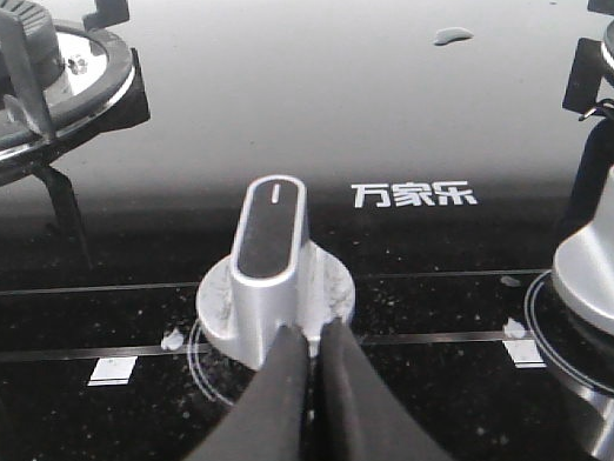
Question: Give me the range from the camera to point column 376, row 226.
Answer: About 21.0 centimeters.

Question: Tell me the distance from the viewpoint to point column 11, row 178.
Answer: 24.7 centimeters.

Question: What's farther from the viewpoint: point column 294, row 393 or point column 78, row 346?
Answer: Point column 78, row 346, it's more distant.

